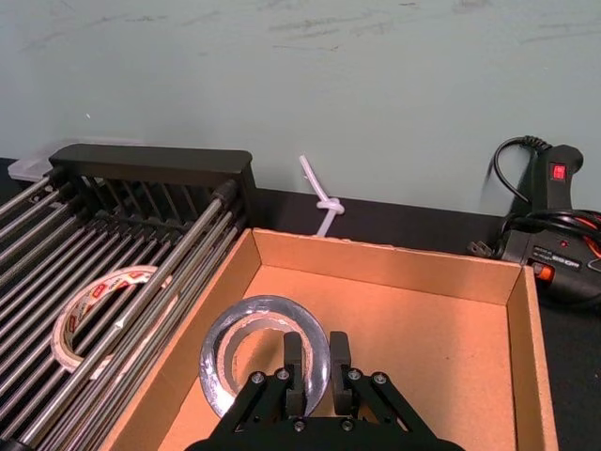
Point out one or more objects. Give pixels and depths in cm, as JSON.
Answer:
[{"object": "roll", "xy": [254, 349], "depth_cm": 25.6}]

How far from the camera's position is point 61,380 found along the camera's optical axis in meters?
0.253

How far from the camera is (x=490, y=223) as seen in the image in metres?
0.316

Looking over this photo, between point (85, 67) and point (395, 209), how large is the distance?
36.9cm

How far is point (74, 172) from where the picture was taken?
34.9 centimetres

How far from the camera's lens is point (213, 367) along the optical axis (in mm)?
174

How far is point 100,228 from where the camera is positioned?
37.7 cm

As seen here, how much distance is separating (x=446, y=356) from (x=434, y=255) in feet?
0.213

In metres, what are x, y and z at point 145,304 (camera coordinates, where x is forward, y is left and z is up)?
(0.208, 0.089, -0.042)

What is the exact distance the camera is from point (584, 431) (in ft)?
0.623

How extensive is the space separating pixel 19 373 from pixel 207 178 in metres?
0.191

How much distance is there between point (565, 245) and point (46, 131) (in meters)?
0.612

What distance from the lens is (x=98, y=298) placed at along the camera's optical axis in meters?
0.296

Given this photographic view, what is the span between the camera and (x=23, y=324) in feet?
0.950

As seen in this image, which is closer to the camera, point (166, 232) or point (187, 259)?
point (187, 259)

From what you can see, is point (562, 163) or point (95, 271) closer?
point (562, 163)

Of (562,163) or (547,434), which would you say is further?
(562,163)

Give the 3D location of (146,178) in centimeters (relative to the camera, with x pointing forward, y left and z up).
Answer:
(31.5, 13.3, 4.4)
